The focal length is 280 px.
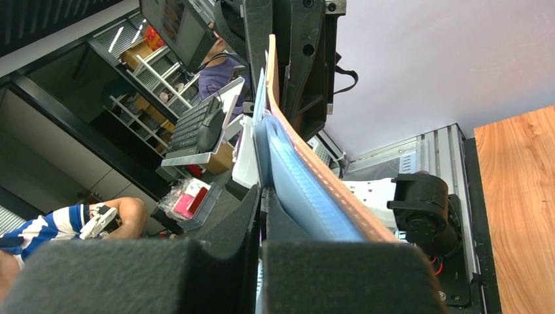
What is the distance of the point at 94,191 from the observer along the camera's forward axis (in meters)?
3.89

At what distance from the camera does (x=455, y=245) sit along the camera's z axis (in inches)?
16.88

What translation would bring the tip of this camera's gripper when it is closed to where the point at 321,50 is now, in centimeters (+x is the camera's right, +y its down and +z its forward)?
(3.8, -9.2, 4.6)

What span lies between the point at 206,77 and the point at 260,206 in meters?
1.19

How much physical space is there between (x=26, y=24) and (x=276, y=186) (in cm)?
423.0

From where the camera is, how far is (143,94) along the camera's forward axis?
13.902 ft

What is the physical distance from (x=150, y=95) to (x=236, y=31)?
14.595ft

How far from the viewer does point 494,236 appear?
0.42 meters

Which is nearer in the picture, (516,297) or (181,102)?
(516,297)

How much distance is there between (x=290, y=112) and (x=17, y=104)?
4.42m

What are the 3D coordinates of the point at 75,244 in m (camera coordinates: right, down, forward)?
(-0.024, 0.011, 0.033)

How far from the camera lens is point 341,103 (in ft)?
2.33

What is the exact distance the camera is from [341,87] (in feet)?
2.23

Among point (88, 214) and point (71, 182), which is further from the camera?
point (71, 182)

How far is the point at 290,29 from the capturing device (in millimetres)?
198

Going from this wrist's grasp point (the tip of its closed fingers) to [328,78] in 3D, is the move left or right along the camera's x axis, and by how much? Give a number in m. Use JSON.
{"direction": "right", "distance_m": 0.047}

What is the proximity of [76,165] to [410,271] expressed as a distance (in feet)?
14.85

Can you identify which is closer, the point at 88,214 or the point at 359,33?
the point at 359,33

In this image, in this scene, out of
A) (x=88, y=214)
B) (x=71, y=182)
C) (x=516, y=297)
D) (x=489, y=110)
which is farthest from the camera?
(x=71, y=182)

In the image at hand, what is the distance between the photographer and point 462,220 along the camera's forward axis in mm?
475

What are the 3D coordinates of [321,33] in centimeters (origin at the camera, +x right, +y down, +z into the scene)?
(3.2, -8.3, 19.0)

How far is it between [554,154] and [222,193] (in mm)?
3565

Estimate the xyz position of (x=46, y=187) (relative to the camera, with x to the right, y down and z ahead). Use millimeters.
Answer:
(-2894, 405, 3523)

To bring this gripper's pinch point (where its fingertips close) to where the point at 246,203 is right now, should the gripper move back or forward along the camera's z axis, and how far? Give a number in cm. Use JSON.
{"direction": "back", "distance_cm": 3.6}

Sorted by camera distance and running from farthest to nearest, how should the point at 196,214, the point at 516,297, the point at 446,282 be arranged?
the point at 196,214 > the point at 446,282 > the point at 516,297

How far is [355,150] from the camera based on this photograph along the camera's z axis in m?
0.80

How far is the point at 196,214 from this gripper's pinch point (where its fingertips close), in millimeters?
3598
